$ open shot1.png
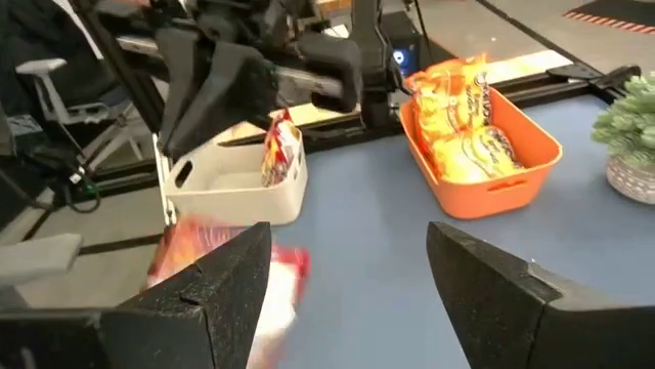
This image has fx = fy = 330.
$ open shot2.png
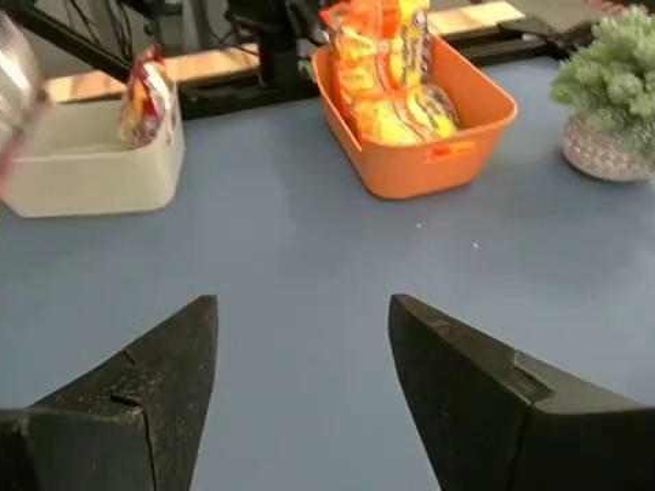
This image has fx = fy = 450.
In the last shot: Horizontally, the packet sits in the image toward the left.
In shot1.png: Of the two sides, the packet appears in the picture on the right.
